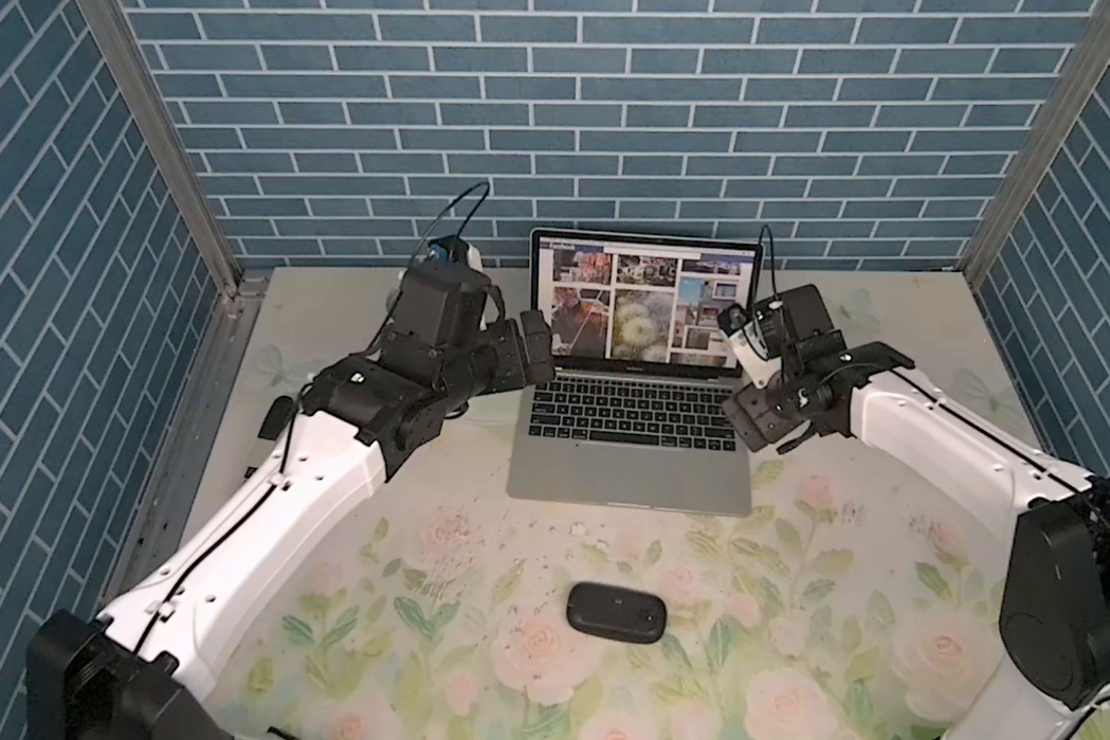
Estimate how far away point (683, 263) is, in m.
1.014
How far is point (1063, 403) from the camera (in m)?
1.042
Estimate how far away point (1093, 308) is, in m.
0.985
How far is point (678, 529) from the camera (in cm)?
95.9
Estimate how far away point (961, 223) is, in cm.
121.6
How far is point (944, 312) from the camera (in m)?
1.204
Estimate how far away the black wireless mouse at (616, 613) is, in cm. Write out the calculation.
Opposite edges: (566, 606), (666, 620)
Physical size ~ 11.2 cm
Apparent size = sqrt((666 - 566)**2 + (620 - 606)**2) = 101 px
Focal length ~ 780 px
Depth = focal length * physical size / apparent size = 780 * 11.2 / 101 = 86.5 cm
